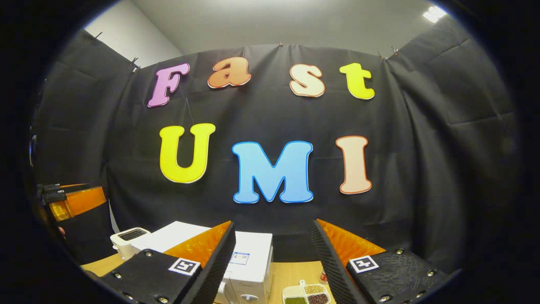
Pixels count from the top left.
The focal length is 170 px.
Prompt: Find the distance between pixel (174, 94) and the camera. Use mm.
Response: 764 mm.

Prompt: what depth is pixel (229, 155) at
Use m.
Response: 0.715 m.

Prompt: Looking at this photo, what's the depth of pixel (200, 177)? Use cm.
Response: 69.0 cm.

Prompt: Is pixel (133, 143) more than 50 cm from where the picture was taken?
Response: Yes.

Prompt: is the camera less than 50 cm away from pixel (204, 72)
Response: No.

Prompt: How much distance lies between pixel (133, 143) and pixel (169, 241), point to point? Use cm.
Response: 68.8 cm.

